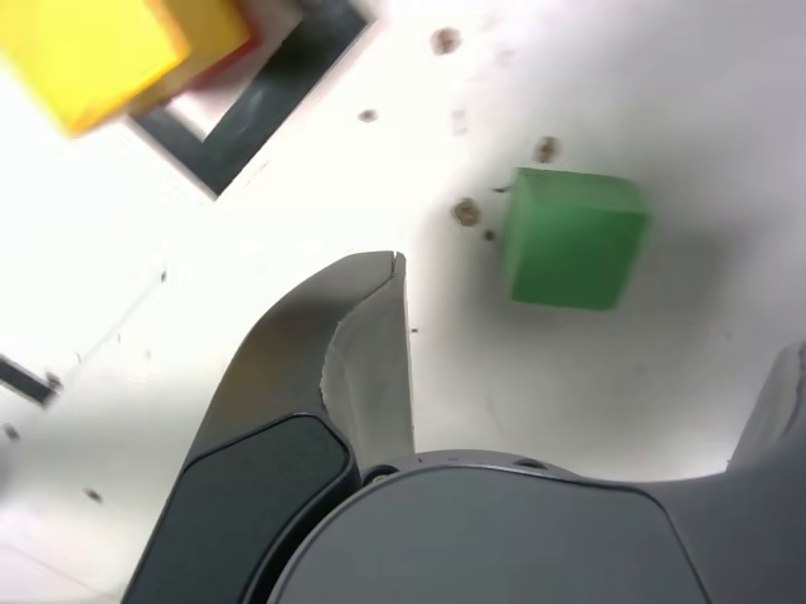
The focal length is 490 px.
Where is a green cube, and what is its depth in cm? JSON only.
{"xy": [572, 237], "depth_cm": 16.8}
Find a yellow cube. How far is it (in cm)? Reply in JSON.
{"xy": [101, 49], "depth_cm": 10.8}
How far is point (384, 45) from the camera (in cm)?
17.6
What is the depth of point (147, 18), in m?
0.104
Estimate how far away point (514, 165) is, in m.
0.195
